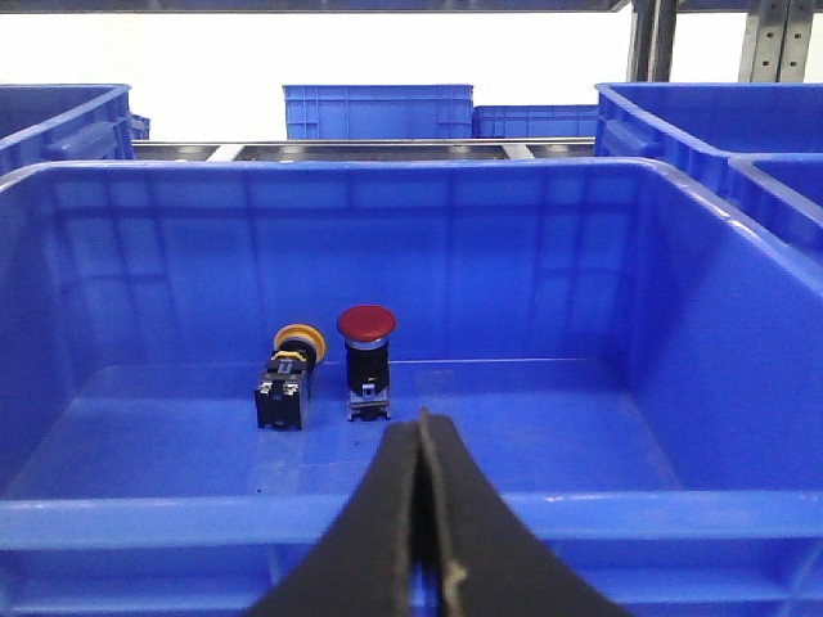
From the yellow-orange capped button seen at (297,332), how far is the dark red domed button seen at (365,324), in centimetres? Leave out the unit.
8.2
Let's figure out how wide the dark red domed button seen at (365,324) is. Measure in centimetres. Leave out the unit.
3.7
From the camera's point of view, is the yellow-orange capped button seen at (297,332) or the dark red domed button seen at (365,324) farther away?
yellow-orange capped button
